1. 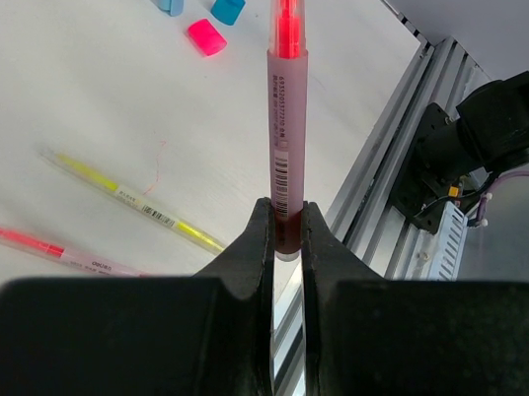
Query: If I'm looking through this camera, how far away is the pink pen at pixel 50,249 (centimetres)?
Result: 23.5
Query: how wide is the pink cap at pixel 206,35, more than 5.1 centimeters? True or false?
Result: False.
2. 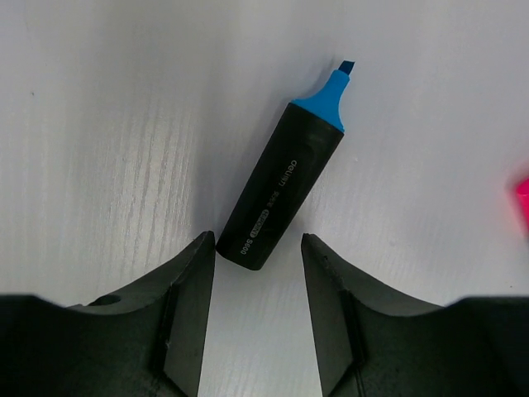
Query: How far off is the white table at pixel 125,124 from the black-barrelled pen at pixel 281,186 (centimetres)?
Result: 7.2
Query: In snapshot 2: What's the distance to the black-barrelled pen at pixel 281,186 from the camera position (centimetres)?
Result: 13.5
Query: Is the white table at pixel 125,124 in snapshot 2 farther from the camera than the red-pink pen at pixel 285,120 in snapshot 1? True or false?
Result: True.
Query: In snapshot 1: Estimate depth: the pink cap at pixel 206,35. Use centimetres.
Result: 36.2
